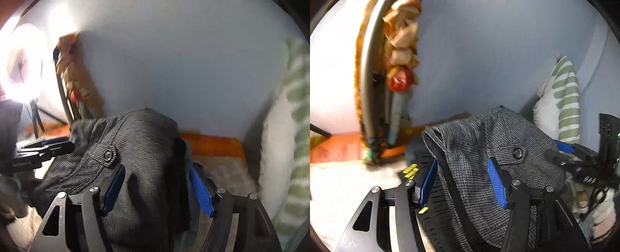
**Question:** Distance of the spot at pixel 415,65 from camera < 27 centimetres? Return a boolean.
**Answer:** True

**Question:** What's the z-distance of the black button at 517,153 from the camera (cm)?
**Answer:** 15.9

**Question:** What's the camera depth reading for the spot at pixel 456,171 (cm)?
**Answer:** 12.1

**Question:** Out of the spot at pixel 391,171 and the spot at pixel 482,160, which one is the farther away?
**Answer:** spot at pixel 391,171

